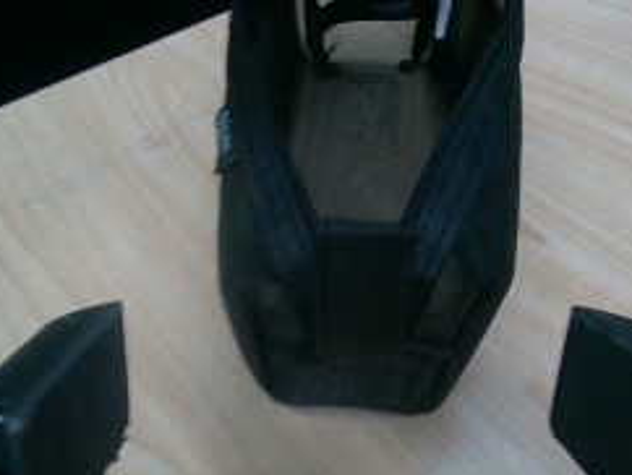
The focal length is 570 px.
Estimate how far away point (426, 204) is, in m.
0.13
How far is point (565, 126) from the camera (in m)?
0.25
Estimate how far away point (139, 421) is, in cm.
17.5
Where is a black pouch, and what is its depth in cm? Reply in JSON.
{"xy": [372, 142], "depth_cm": 25.1}
